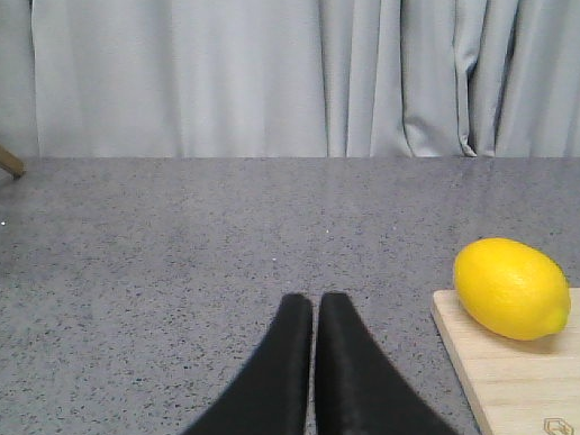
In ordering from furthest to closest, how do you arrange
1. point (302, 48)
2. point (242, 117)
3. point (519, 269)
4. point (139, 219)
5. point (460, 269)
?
1. point (242, 117)
2. point (302, 48)
3. point (139, 219)
4. point (460, 269)
5. point (519, 269)

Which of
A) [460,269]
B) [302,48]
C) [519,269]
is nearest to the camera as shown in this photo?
[519,269]

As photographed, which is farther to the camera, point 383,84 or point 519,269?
point 383,84

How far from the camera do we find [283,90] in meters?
0.707

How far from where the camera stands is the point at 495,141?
75.4cm

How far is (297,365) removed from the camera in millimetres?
85

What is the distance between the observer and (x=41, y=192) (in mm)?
649

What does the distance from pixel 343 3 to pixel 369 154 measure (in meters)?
0.201

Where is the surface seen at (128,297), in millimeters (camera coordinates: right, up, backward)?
(-134, -66, -478)

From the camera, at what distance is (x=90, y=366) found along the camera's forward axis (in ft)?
1.341

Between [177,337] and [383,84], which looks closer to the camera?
[177,337]

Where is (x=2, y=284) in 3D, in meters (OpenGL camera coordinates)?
(-0.244, -0.056, -0.494)

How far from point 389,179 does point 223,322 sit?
1.075 ft

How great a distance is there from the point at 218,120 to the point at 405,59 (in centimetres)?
25.8

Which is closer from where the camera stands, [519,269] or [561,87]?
[519,269]

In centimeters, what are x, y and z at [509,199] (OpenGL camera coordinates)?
(25.9, 2.1, -64.5)

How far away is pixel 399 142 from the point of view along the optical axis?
0.746 m

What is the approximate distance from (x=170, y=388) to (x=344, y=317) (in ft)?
1.044

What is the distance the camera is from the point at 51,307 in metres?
0.468

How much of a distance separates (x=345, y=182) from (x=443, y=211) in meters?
0.128

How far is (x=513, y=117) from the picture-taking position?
0.726 meters

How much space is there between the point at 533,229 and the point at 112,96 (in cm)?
52.2

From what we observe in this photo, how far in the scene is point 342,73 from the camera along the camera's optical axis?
70.7 centimetres
